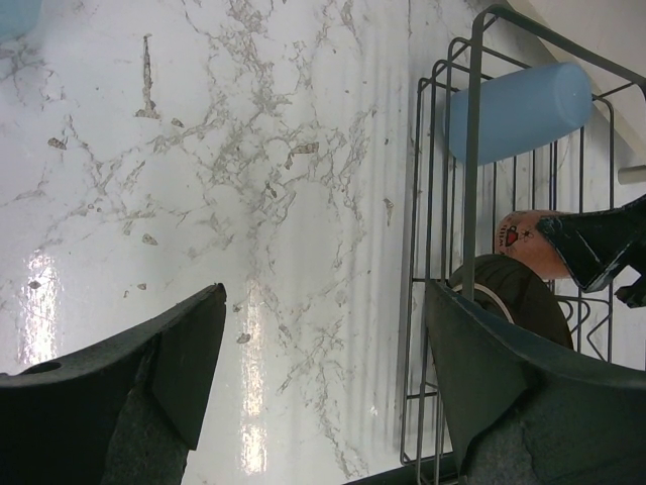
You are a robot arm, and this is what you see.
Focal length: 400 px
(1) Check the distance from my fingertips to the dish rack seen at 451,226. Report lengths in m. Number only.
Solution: 0.302
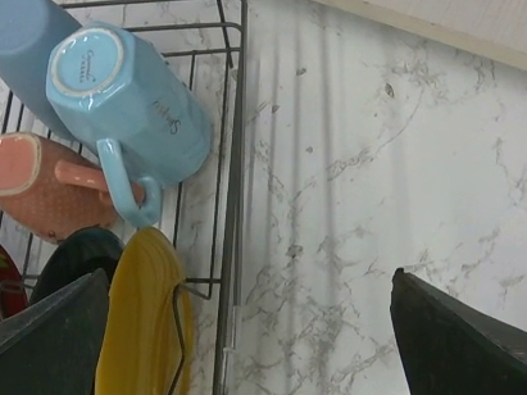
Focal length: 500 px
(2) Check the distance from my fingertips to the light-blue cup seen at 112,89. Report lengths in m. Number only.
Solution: 0.181
